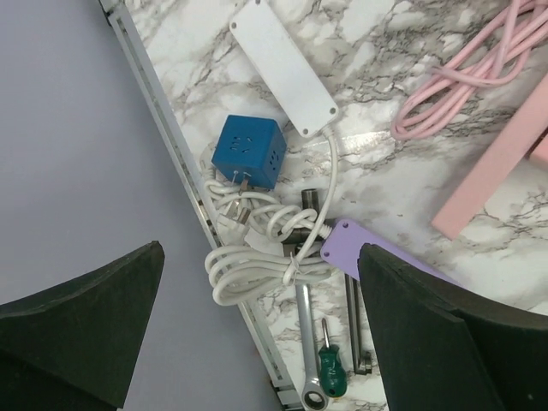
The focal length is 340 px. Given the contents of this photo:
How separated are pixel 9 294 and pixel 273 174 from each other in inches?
10.43

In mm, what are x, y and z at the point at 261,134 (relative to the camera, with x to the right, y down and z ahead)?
(-15, -78, 352)

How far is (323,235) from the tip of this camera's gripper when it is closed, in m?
0.211

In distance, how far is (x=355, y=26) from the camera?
35.8 centimetres

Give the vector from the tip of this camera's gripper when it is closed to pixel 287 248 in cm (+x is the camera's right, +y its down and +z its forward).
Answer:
(2.0, 3.0, 26.5)

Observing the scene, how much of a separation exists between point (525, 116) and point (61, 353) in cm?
35.5

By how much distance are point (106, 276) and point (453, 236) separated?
1.022 feet

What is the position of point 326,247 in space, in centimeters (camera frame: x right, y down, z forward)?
(5.2, 4.0, 34.9)

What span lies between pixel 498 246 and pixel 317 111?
23.8 cm

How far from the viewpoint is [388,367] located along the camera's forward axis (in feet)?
0.363

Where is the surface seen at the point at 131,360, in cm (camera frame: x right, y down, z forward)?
(-5.1, 5.3, 11.6)

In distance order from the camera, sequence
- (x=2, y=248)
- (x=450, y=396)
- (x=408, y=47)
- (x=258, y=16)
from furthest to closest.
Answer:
(x=258, y=16) → (x=408, y=47) → (x=2, y=248) → (x=450, y=396)

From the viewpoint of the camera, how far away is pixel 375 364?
1.375ft

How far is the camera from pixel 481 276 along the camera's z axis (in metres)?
0.360

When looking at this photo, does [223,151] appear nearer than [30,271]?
No

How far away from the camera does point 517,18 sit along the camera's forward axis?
303mm

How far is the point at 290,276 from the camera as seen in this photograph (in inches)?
13.33

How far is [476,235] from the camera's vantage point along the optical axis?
13.92 inches

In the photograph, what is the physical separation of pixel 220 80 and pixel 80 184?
0.207 meters

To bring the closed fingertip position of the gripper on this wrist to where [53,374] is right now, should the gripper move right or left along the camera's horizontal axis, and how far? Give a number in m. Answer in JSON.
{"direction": "left", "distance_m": 0.044}

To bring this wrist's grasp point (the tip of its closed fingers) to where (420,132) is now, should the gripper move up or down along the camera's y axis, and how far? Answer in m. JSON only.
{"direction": "up", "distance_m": 0.093}

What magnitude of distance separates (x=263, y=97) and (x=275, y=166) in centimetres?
9.5

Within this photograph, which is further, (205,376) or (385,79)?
(205,376)

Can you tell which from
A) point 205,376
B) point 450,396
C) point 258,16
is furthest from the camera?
point 205,376

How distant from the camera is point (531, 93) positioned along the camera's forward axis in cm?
28.5

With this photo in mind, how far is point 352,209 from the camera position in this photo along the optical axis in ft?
1.296

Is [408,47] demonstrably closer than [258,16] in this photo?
Yes
